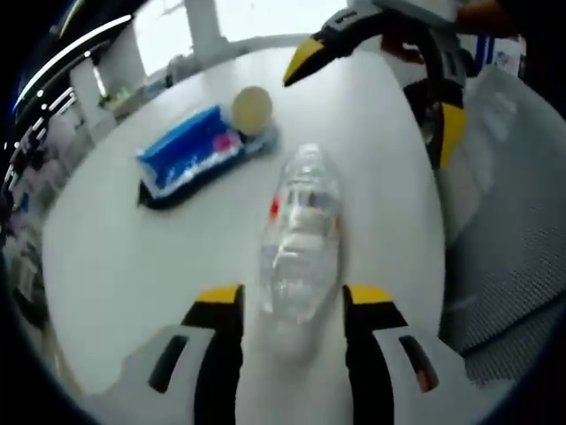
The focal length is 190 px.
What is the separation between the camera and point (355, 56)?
91.4 centimetres

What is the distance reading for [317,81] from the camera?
1.533 ft

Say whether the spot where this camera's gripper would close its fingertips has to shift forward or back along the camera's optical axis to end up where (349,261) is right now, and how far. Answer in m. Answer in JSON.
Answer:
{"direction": "forward", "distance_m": 0.032}

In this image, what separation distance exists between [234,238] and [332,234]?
0.333 ft

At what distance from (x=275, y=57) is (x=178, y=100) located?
711mm

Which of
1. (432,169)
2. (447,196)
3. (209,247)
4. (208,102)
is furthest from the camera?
(208,102)

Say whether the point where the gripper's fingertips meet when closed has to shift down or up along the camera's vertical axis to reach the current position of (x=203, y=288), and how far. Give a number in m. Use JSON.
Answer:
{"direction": "down", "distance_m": 0.023}

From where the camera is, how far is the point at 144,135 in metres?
0.380

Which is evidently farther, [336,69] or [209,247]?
[336,69]

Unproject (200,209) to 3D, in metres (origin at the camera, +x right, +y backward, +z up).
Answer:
(-0.107, -0.205, -0.001)

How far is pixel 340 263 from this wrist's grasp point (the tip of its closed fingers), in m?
0.056

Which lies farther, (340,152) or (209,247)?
(340,152)

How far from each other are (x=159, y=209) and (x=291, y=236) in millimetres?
201

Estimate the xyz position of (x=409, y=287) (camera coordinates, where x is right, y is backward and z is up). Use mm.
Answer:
(107, -134, -71)

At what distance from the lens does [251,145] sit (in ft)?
0.799

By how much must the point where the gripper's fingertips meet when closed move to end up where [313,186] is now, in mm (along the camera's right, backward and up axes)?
(19, -12, 66)

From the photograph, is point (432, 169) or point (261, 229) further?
point (432, 169)

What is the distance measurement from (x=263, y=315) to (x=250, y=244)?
0.068m

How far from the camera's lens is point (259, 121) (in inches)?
9.78

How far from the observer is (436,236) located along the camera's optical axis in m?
0.158

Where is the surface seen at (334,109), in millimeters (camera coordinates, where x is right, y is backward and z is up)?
(89, -336, 200)

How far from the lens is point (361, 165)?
0.755 ft

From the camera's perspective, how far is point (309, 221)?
0.120m

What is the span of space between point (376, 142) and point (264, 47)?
2660 millimetres

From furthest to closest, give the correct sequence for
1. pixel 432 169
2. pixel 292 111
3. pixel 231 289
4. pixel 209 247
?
pixel 292 111 > pixel 432 169 > pixel 209 247 > pixel 231 289

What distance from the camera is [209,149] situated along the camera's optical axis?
22.2 cm

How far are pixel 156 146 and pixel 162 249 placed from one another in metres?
0.131
